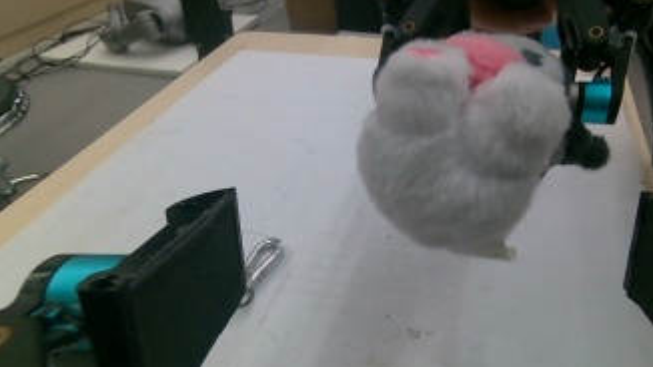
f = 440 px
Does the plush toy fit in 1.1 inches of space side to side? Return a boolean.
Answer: false
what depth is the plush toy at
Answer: roughly 4.0 inches
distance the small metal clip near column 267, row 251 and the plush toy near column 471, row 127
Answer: roughly 10.4 inches
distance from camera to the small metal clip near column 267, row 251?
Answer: roughly 13.0 inches
